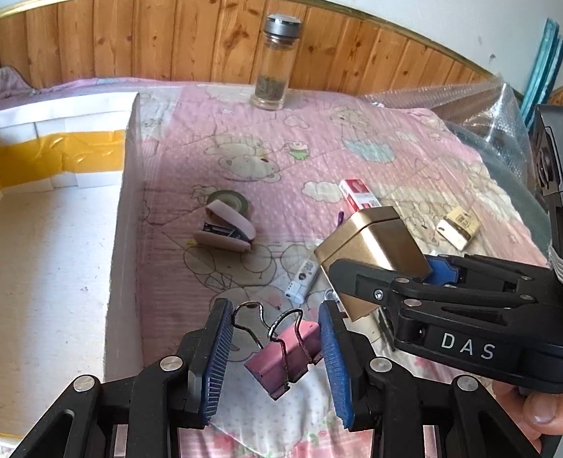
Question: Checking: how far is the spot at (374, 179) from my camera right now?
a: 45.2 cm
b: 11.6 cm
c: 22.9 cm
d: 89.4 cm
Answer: a: 45.2 cm

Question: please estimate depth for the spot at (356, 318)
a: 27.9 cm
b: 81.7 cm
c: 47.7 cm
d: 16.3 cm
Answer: d: 16.3 cm

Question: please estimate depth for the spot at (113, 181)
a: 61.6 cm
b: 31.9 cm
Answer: b: 31.9 cm

